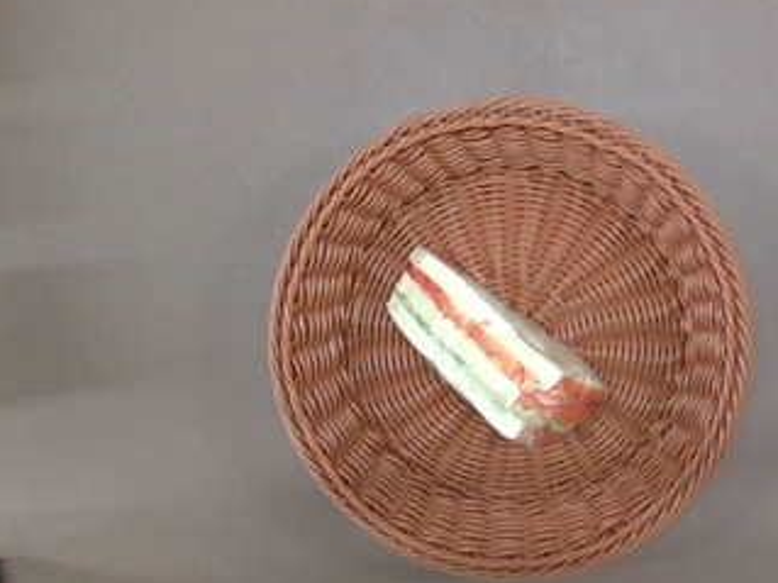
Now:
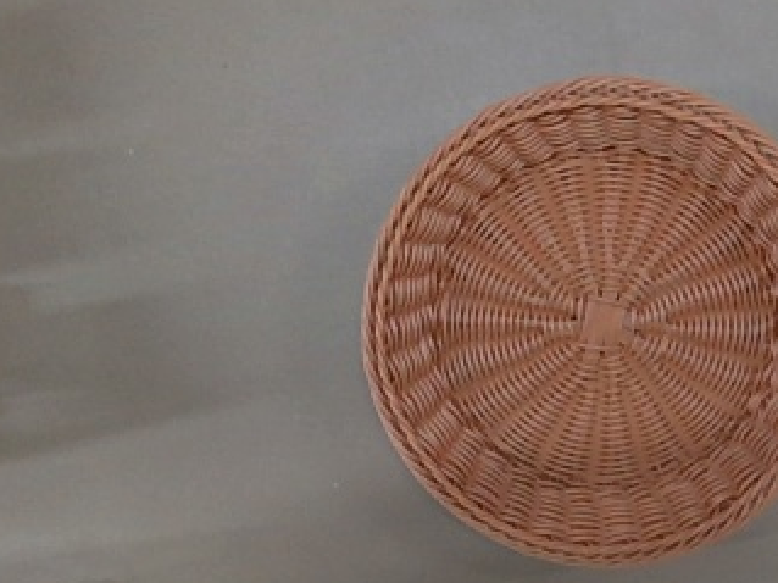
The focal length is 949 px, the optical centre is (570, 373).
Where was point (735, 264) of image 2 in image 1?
[647, 294]
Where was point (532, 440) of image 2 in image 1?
[433, 447]
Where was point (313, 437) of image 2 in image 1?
[216, 425]
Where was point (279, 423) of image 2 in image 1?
[184, 407]
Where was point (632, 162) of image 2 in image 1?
[555, 184]
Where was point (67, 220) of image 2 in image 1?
out of view
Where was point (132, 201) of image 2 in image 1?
[56, 172]
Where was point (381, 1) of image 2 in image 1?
[322, 0]
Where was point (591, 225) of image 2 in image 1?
[509, 242]
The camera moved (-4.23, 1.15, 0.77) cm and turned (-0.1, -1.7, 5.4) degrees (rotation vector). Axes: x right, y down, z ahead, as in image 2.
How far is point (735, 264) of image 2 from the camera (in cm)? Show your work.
Same point in image 1: (647, 294)
Lens distortion: small
Corrected for the turn = (647, 294) rotated by (0.1, 1.7, -5.4) degrees = (668, 284)
Parallax in x = 668 - 735 = -67 px
Pixels from centre = 668 - 570 = 98 px
Depth = (focal length * move right - pixels from centre * move ahead) / parallax = (949 * (-4.23) - 98 * 0.77) / (-67) = (-4014.27 - 75.46) / (-67) = -4089.73 / (-67) = 61.0 cm
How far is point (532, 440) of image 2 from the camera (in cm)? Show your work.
Same point in image 1: (433, 447)
Lens distortion: small
Corrected for the turn = (433, 447) rotated by (0.1, 1.7, -5.4) degrees = (469, 456)
Parallax in x = 469 - 532 = -63 px
Pixels from centre = 469 - 570 = -101 px
Depth = (focal length * move right - pixels from centre * move ahead) / parallax = (949 * (-4.23) - (-101) * 0.77) / (-63) = (-4014.27 - (-77.77)) / (-63) = -3936.5 / (-63) = 62.5 cm
